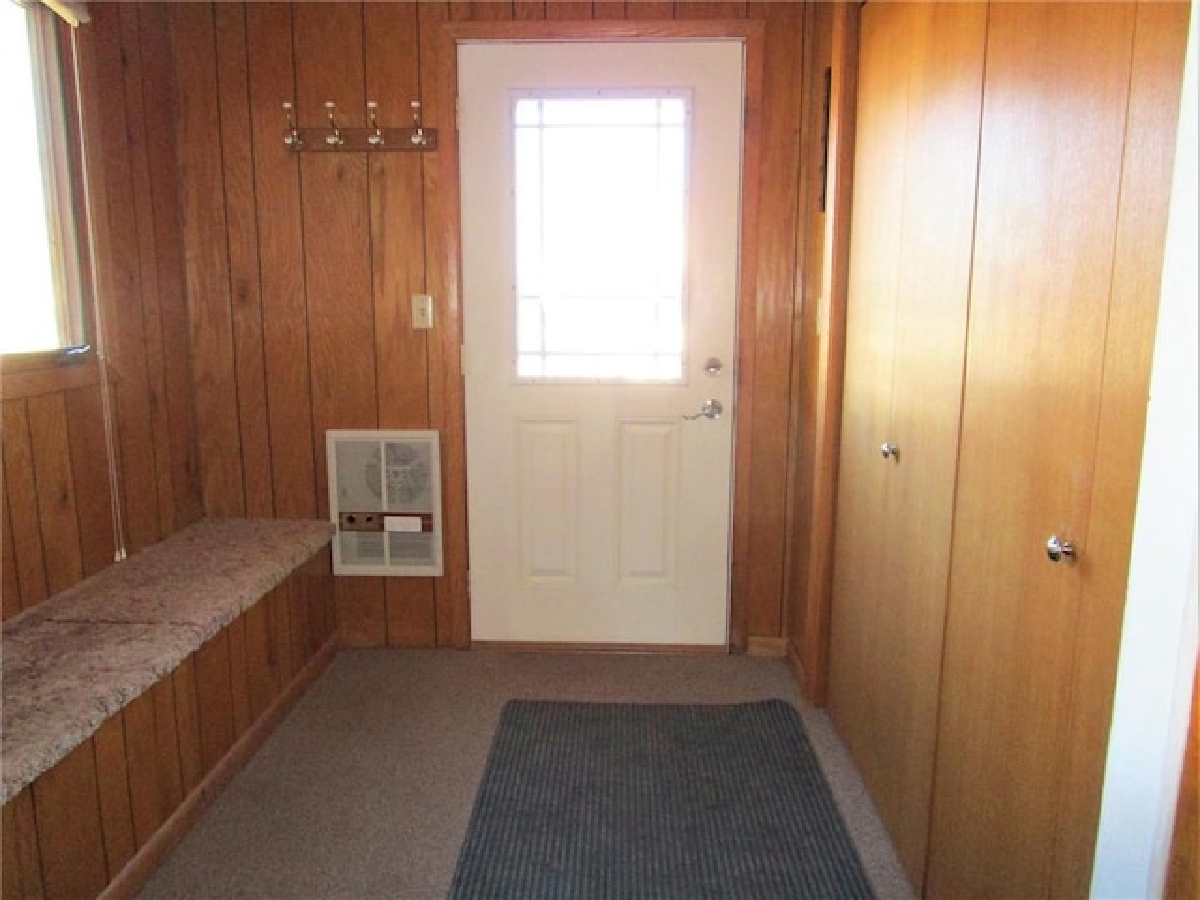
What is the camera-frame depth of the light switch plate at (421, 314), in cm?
291.2
